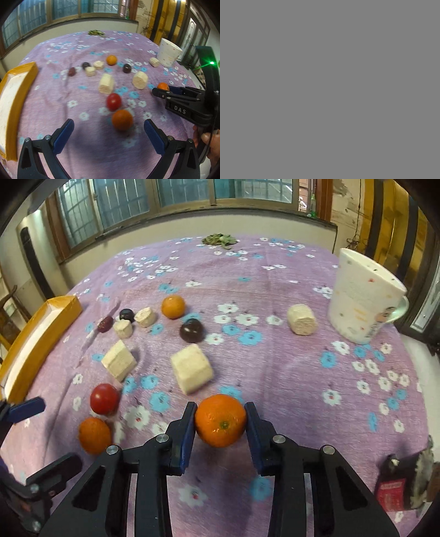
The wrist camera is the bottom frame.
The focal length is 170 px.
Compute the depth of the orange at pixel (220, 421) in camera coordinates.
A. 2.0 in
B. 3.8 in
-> B
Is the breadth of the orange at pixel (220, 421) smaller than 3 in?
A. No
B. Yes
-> B
